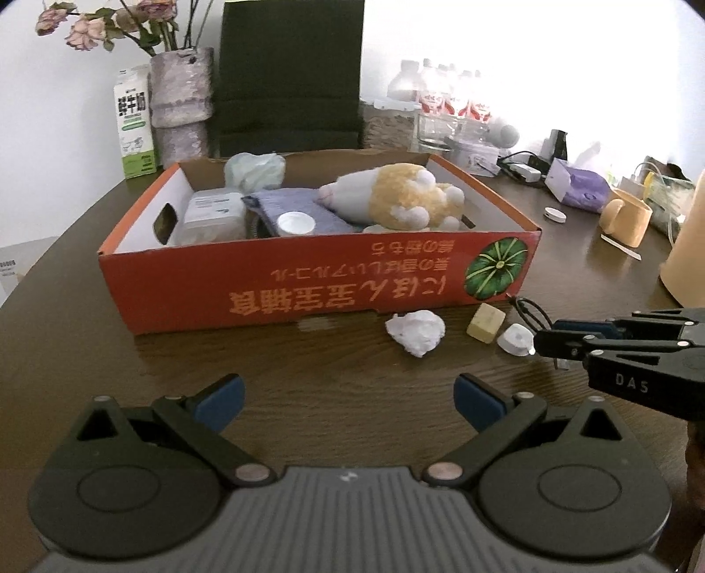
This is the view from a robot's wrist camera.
Moving your eyes downward from the top of the picture, which do you hit first: the orange-and-white plush toy or the white tissue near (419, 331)?
[A] the white tissue [B] the orange-and-white plush toy

B

If the arm reached for the image centre instead of the cardboard box near (162, 287), which way would it be off from the cardboard box near (162, 287), left or right?
[A] right [B] left

A

